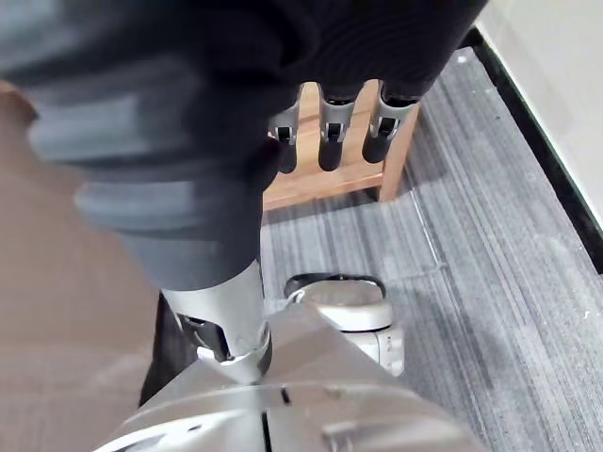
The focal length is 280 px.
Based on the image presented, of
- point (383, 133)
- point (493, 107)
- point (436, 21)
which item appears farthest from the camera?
point (493, 107)

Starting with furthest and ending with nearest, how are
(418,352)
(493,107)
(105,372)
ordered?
(493,107), (418,352), (105,372)

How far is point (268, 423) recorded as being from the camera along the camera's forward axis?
90mm

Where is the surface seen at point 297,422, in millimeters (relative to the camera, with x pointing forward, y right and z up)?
(90, 1, -60)

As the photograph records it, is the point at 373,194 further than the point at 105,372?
Yes

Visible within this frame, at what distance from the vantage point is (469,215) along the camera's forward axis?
0.587 meters

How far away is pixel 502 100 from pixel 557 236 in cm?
35.2

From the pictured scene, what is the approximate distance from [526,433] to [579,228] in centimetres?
39.4

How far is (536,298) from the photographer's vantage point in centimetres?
51.4

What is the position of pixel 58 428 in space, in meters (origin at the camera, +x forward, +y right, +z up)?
(0.317, -0.271, -0.223)

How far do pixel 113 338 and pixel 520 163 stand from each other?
85.0cm

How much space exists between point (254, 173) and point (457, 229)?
62.3 cm

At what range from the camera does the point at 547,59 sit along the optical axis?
552mm

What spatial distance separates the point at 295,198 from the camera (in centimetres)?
56.3

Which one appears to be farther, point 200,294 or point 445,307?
point 445,307

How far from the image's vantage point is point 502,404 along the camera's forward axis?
1.525 ft

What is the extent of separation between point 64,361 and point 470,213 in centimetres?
72.5

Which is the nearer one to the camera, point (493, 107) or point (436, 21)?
point (436, 21)

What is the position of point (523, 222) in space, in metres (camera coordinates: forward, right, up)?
(0.565, 0.458, 0.027)

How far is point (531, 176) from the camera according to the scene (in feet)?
1.953

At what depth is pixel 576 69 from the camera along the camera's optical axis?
50.0 cm

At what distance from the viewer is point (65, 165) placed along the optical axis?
0.051m

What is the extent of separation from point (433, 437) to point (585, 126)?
0.709 metres
